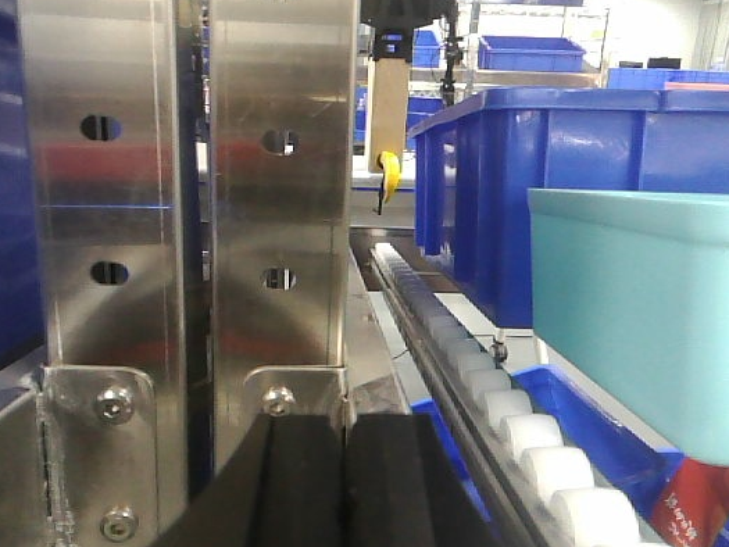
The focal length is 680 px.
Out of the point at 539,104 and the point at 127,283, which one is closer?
the point at 127,283

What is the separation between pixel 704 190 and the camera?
498 mm

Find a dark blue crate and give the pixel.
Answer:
[554, 183]

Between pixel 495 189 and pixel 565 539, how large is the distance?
283 millimetres

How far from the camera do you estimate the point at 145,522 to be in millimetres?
253

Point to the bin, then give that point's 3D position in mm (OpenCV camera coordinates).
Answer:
[679, 321], at (130, 20, 294)

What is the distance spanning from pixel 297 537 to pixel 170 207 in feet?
0.54

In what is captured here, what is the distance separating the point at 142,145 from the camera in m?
0.22

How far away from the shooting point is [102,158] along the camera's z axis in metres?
0.22

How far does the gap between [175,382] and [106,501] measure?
0.177 ft

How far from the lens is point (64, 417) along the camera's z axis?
0.24m

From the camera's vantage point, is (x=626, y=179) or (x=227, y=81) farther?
(x=626, y=179)

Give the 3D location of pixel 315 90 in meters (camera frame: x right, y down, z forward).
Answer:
(-0.016, -0.060, 0.223)

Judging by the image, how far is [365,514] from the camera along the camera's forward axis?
3.50 inches

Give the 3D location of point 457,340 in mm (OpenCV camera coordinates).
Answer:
(72, 53, 543)

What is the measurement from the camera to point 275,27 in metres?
0.22

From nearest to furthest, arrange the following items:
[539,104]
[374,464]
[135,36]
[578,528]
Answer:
1. [374,464]
2. [135,36]
3. [578,528]
4. [539,104]

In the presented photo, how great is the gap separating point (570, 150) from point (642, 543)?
0.28 metres

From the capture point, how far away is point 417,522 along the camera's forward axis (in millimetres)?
88
